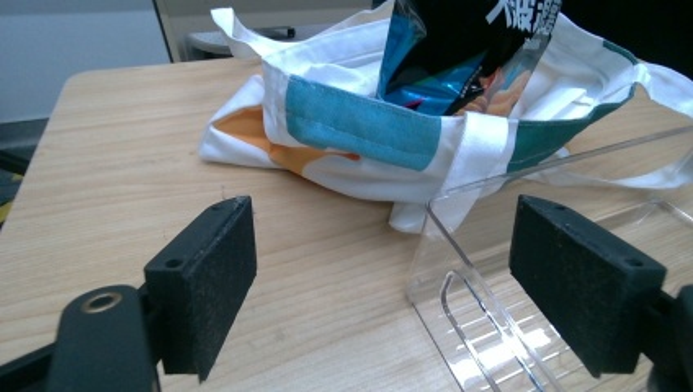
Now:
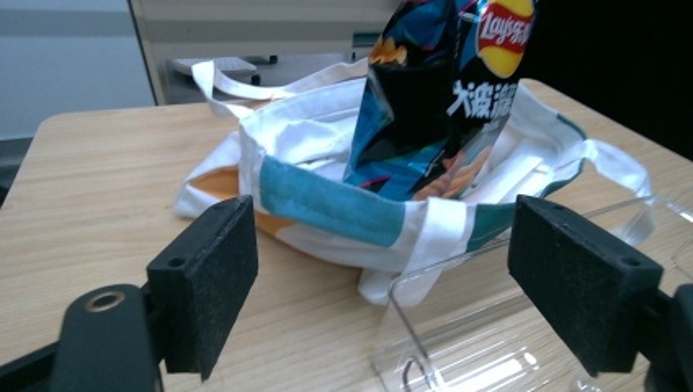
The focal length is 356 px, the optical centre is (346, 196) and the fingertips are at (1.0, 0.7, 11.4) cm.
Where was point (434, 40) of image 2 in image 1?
out of view
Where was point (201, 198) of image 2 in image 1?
[226, 140]
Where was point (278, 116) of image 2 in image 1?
[301, 59]
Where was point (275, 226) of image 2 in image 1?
[301, 162]
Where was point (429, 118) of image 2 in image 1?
[465, 28]
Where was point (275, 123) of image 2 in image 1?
[298, 64]
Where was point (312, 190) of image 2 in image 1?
[341, 108]
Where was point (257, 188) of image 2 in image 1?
[283, 112]
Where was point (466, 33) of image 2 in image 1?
out of view
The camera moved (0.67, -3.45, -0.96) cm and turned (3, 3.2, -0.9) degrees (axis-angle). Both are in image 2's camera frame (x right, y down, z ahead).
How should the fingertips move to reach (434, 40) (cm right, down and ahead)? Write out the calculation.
In image 1: out of view, so can't triangulate
Depth by eye ≈ 21.2 cm
Right of the camera = (x - centre x) · depth / focal length = (434 - 346) · 21.2 / 356 = 5.2 cm
Down from the camera = (y - centre y) · depth / focal length = (40 - 196) · 21.2 / 356 = -9.3 cm
From the fingertips = (right, down, depth) - fingertips = (5.2, -9.3, 21.2) - (1.0, 0.7, 11.4) = (4.2, -10.0, 9.8) cm
Between the fingers? no
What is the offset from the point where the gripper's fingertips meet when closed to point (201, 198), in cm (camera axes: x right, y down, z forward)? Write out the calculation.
In image 1: (226, 140)
Lens distortion: small
Without the rotation = (226, 140) rotated by (-3, -3.2, 0.9) degrees = (205, 156)
Disparity in y = 156 - 198 = -42 px
Pixels from centre = 156 - 196 = -40 px
Depth = (focal length · move down - pixels from centre · move ahead) / disparity = (356 · (-3.45) - (-40) · (-0.96)) / (-42) = (-1228.2 - 38.4) / (-42) = -1266.6 / (-42) = 30.2 cm
Right of the camera = (x - centre x) · depth / focal length = (201 - 346) · 30.2 / 356 = -12.3 cm
Down from the camera = (y - centre y) · depth / focal length = (198 - 196) · 30.2 / 356 = 0.2 cm
From the fingertips = (right, down, depth) - fingertips = (-12.3, 0.2, 30.2) - (1.0, 0.7, 11.4) = (-13.3, -0.5, 18.8) cm
Between the fingers? no
